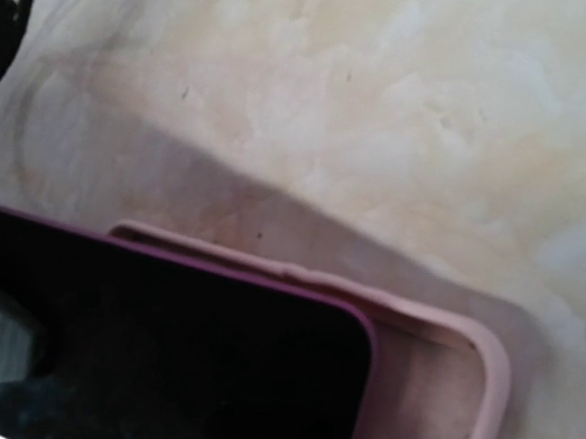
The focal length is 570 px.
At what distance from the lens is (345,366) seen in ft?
0.402

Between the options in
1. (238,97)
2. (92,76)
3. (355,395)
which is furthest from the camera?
(92,76)

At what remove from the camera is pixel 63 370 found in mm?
141

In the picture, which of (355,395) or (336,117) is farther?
(336,117)

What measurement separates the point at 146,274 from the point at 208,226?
0.054 metres

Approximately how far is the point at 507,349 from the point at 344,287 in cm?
4.6

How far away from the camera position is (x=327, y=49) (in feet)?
0.579

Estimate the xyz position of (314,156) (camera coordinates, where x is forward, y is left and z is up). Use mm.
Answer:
(170, -6, 19)

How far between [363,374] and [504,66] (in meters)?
0.085

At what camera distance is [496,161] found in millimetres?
136

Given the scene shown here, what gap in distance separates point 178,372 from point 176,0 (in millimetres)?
167

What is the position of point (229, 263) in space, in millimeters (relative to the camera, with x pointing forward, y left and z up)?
(180, 20, -14)

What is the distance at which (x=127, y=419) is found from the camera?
13.5cm

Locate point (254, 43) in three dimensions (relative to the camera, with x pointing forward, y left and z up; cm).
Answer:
(19.7, 1.3, 6.2)

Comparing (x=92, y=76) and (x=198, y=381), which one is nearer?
(x=198, y=381)

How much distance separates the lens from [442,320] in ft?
0.442

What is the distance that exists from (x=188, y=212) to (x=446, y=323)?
0.331 feet

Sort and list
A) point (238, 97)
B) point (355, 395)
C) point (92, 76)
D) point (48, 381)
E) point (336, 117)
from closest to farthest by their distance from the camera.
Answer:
point (355, 395) < point (48, 381) < point (336, 117) < point (238, 97) < point (92, 76)

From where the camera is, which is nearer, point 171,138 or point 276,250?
point 276,250

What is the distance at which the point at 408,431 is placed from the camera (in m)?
0.133

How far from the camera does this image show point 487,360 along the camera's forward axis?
12.6 cm

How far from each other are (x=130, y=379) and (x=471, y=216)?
93mm

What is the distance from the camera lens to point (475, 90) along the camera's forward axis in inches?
5.64
